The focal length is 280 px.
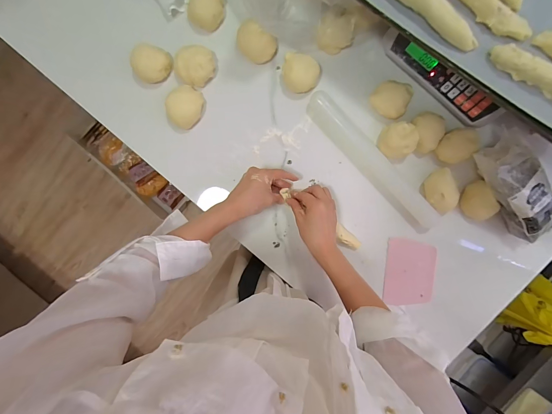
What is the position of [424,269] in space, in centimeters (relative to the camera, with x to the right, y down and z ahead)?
(28.5, 11.9, 54.3)

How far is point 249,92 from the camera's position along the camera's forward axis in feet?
1.745

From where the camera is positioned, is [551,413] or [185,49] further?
[551,413]

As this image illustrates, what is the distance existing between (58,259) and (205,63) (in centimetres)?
144.8

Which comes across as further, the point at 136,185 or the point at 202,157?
the point at 136,185

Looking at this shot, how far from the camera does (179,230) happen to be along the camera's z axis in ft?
1.408

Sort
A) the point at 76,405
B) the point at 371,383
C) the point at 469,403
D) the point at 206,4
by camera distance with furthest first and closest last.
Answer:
the point at 469,403 > the point at 206,4 > the point at 371,383 > the point at 76,405

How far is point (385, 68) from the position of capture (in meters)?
0.514

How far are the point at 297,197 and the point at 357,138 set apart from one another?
6.18 inches

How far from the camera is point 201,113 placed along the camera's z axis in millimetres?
531

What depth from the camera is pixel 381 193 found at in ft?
1.732

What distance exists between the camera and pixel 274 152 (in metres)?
0.538

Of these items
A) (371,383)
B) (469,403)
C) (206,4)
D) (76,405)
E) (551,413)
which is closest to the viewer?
(76,405)

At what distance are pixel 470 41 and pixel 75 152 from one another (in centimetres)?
162.7

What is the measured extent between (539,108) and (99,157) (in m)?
1.490

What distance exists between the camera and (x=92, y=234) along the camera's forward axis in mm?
1411

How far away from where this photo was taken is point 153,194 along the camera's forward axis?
1.338 m

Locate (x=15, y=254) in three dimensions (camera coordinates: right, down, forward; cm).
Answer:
(-130.0, 23.9, 141.3)

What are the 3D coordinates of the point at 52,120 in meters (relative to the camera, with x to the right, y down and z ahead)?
(-1.120, -0.435, 1.421)

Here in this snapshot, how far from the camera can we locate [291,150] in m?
0.536

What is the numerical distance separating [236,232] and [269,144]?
0.182 meters

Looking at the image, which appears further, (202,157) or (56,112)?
(56,112)

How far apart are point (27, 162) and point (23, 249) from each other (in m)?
0.441
